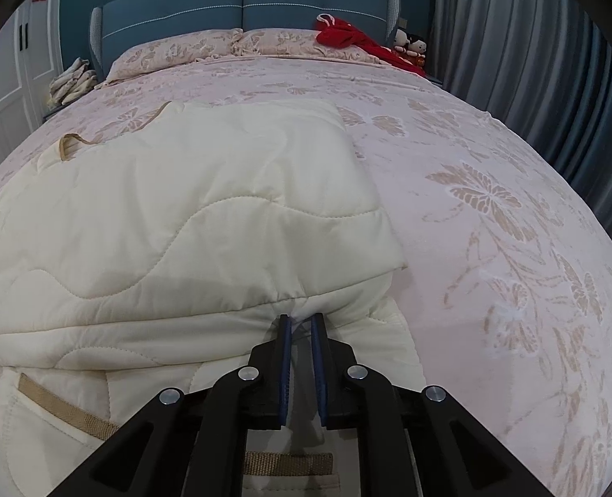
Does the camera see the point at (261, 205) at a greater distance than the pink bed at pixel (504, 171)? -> no
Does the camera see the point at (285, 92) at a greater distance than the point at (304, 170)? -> yes
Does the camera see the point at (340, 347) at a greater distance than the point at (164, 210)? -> no
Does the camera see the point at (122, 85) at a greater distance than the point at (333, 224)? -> yes
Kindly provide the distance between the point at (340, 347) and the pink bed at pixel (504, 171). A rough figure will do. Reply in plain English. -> About 0.40 metres, straight-line.
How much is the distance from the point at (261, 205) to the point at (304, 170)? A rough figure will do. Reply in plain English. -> Roughly 0.03 metres.
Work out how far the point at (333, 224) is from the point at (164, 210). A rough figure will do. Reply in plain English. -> About 0.08 metres apart.
